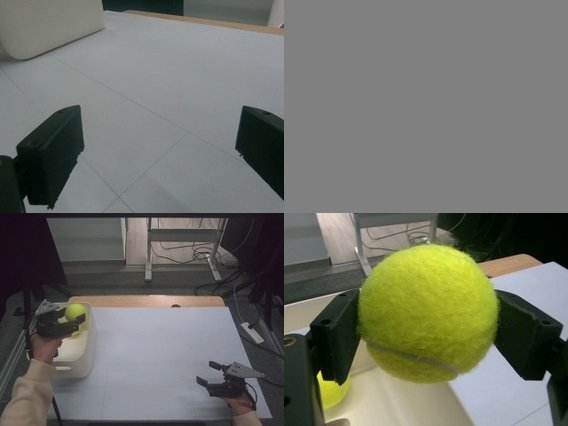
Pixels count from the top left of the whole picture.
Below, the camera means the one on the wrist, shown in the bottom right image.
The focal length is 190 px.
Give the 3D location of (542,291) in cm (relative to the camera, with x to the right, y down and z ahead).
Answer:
(30.6, -7.4, 52.6)

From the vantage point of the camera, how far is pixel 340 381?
8.2 cm

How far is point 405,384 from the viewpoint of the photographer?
268 mm

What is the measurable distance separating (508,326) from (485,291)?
22 millimetres

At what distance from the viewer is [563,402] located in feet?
0.24

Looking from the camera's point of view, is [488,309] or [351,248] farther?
[351,248]

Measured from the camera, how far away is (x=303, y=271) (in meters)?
1.54

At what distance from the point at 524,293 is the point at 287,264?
1634mm

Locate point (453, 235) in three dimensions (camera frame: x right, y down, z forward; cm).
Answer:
(33.1, -100.5, 233.0)

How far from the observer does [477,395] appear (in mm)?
302

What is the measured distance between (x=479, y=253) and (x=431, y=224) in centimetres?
55.5

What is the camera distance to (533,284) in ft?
1.79

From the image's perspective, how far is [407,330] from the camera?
0.270ft

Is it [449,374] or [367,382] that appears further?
[367,382]

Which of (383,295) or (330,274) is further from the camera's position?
(330,274)

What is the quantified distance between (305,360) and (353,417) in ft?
0.78

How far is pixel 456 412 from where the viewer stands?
15.8 cm
